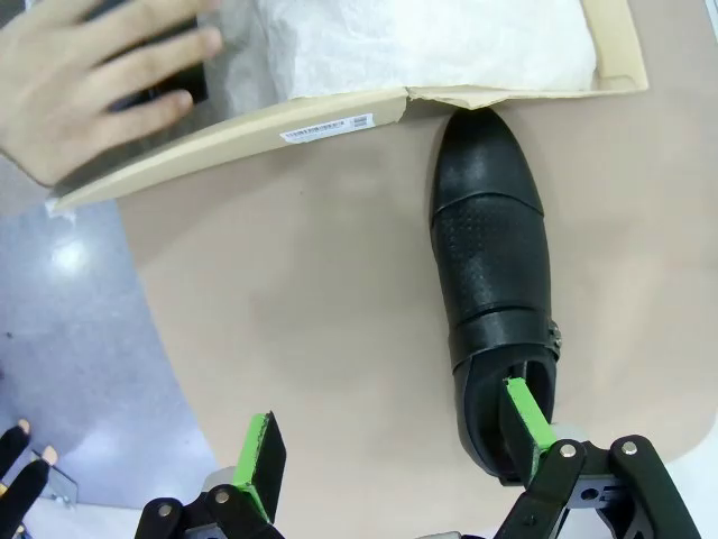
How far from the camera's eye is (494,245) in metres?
0.259

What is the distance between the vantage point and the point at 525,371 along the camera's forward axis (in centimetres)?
24.7

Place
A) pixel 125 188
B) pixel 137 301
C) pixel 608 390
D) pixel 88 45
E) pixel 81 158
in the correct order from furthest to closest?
pixel 137 301, pixel 608 390, pixel 125 188, pixel 81 158, pixel 88 45

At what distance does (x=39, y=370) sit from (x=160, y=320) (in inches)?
63.46

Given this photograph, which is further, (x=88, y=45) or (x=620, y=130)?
(x=620, y=130)

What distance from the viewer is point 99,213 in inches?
44.67

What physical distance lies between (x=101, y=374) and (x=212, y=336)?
1.362 meters

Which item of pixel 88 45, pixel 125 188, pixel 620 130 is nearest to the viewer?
pixel 88 45

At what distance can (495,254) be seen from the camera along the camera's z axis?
0.847 ft

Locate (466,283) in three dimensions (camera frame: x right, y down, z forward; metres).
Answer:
(0.065, -0.005, 0.260)

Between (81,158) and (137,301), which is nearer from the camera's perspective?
(81,158)

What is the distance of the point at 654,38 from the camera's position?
9.75 inches

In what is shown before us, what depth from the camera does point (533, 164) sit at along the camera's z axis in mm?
289

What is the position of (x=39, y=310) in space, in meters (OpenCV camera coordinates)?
(-1.296, 0.078, 1.240)

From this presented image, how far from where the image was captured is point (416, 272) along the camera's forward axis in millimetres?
316

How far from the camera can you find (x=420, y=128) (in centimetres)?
28.3

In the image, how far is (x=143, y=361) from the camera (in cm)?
129.4

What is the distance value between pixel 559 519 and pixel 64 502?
8.216ft

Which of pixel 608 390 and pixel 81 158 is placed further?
pixel 608 390

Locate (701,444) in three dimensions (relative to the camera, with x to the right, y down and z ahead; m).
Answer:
(0.448, 0.205, 0.379)

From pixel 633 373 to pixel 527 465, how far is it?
33.9 centimetres

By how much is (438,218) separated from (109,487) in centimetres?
206.0

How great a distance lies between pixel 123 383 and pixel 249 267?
4.465ft
